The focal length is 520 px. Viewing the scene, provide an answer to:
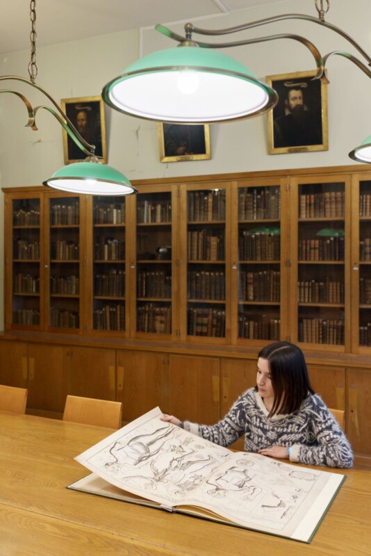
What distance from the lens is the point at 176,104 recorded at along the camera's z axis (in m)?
1.46

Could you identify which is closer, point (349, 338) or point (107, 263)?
point (349, 338)

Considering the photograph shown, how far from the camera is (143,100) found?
55.8 inches

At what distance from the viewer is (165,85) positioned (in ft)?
4.57

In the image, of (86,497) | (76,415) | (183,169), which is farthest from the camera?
(183,169)

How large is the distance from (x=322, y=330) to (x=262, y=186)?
1217 millimetres

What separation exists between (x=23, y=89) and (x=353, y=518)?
16.2 ft

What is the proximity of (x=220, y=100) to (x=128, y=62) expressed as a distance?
3.62 meters

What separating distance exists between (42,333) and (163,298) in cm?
131

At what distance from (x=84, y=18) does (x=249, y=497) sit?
4194 mm

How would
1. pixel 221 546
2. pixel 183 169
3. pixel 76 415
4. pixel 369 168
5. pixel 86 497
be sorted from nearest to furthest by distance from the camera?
pixel 221 546
pixel 86 497
pixel 76 415
pixel 369 168
pixel 183 169

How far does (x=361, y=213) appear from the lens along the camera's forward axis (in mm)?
3838

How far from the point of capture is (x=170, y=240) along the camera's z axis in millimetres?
4469

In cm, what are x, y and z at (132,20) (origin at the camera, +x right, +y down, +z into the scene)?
(-45, -220, 447)

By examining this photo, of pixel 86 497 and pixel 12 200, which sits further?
pixel 12 200

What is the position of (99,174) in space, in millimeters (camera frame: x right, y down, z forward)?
(-365, -439, 2227)

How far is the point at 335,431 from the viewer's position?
6.48ft

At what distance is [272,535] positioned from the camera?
54.6 inches

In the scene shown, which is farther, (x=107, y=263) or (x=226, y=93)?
(x=107, y=263)

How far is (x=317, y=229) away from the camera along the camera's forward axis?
399 cm

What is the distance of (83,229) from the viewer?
15.6ft

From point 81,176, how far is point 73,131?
8.8 inches

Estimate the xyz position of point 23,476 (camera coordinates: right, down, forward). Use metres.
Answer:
(-0.56, 0.69, 1.82)
